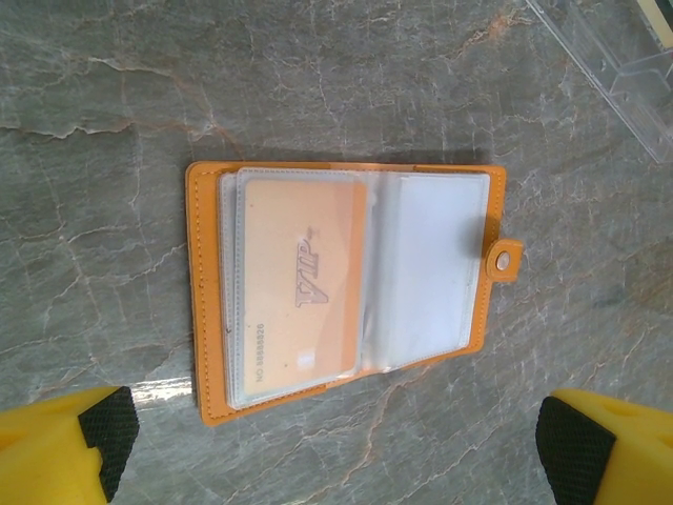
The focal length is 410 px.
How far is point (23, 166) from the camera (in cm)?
12.5
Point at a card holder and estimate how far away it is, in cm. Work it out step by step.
Pixel: (355, 268)
Edge pixels: (350, 164), (362, 375)
Apparent span = sqrt((362 - 350)^2 + (375 - 164)^2) = 211 px
Real span: about 10.1 cm
Distance = focal length * real span / apparent span = 410 * 10.1 / 211 = 19.6 cm
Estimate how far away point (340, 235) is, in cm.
17.4
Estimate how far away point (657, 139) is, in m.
0.300
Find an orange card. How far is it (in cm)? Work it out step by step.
Pixel: (305, 225)
Edge pixels: (304, 180), (304, 383)
Apparent span = 383 - 180 = 203 px
Real span: about 8.7 cm
Distance = focal length * real span / apparent span = 410 * 8.7 / 203 = 17.6 cm
